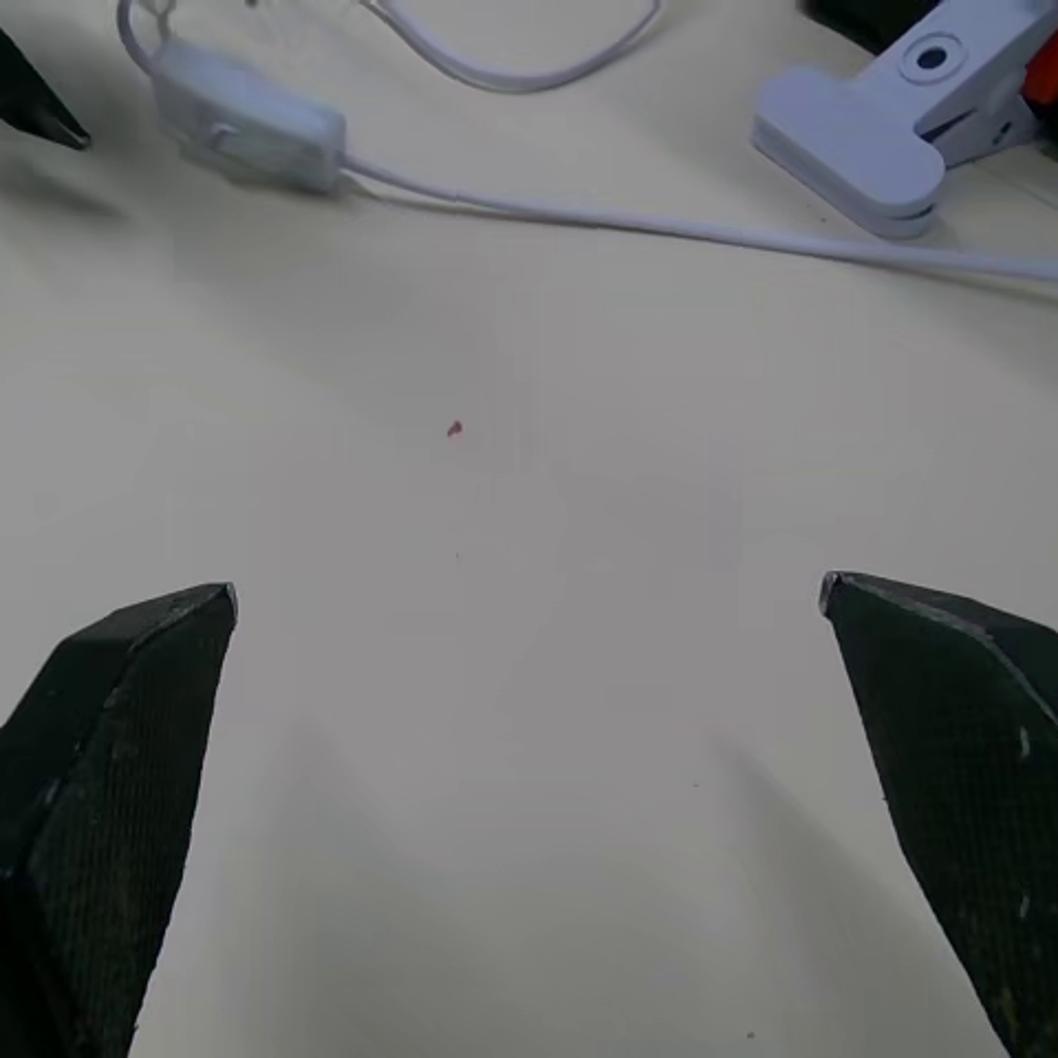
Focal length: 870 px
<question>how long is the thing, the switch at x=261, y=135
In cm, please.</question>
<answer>6.3</answer>
